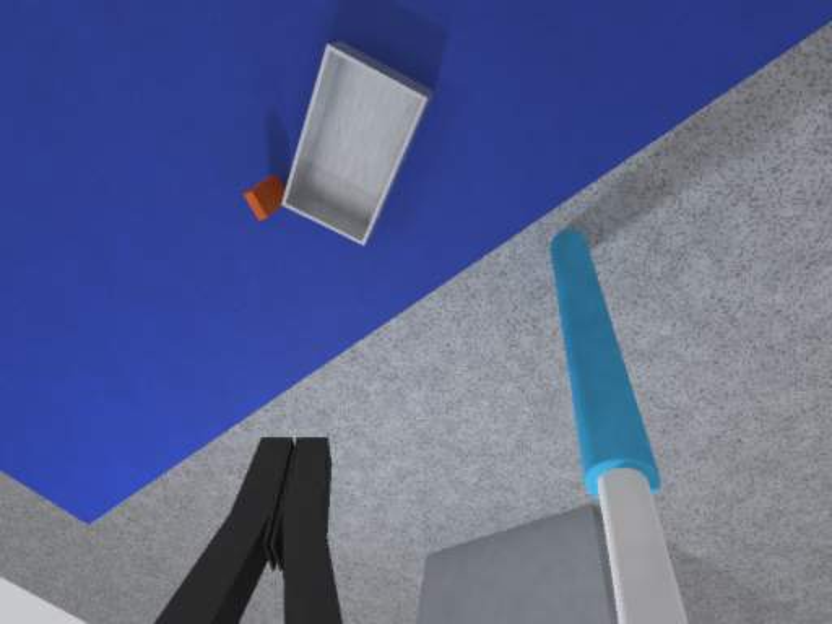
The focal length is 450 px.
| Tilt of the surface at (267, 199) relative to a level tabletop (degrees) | 89 |
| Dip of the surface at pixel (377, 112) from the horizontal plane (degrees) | 0 |
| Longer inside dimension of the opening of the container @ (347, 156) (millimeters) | 139 |
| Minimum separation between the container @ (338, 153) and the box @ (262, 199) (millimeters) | 10 |
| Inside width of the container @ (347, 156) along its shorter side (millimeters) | 80 |
